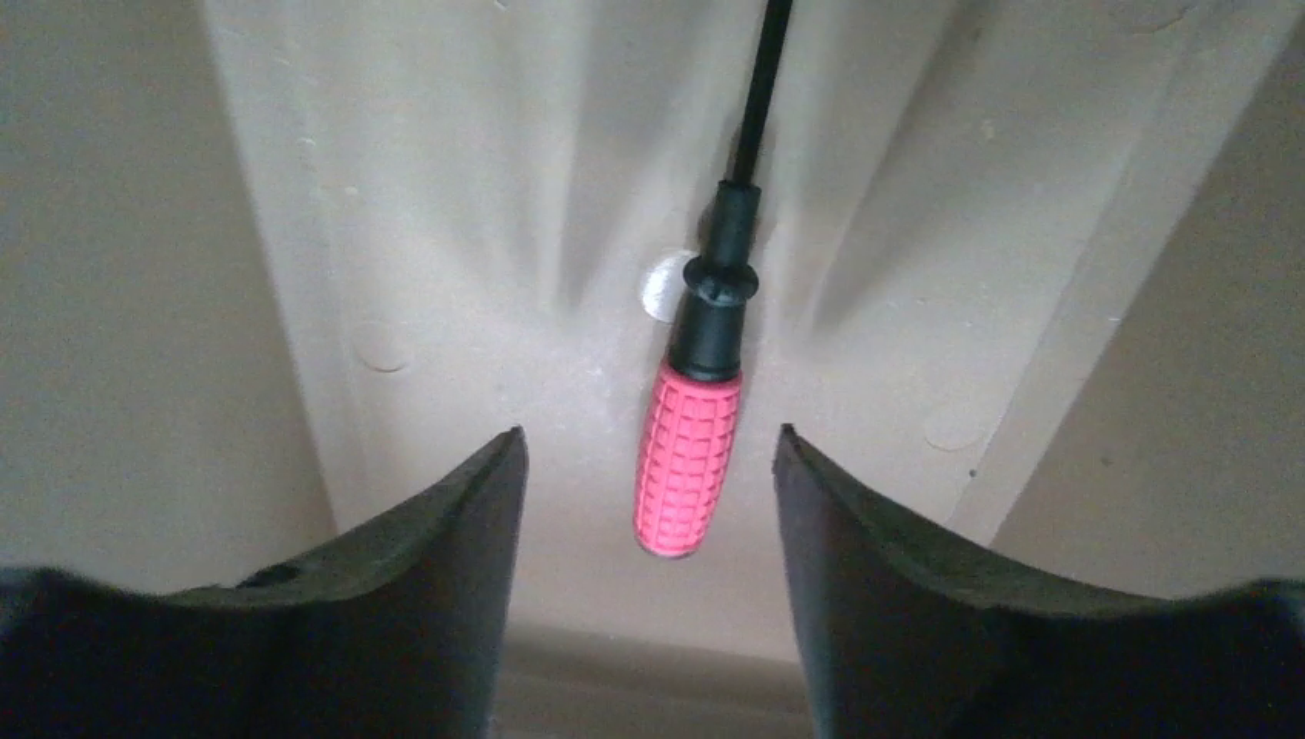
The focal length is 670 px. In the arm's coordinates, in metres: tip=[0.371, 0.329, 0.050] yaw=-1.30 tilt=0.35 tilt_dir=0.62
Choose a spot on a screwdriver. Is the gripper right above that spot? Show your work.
Screwdriver: at (687, 445)
Spot straight below the gripper: (655, 424)
Offset right in the image: about 0.008 m
Offset up in the image: about -0.003 m
Image right, in the arm's axes = (cos(yaw), sin(yaw)) = (cos(-1.30), sin(-1.30)) = (0.267, -0.964)
Image up, in the arm's axes = (-sin(yaw), cos(yaw)) = (0.964, 0.267)
Move = offset right * image right + offset up * image up = 0.008 * (0.267, -0.964) + (-0.003) * (0.964, 0.267) = (-0.001, -0.009) m
Target = tip + move = (0.371, 0.329) + (-0.001, -0.009) = (0.370, 0.320) m
Length of the move = sqrt((-0.001)^2 + (-0.009)^2) = 0.009 m
Lined up (within 0.02 m)? 0.009 < 0.02, so yes
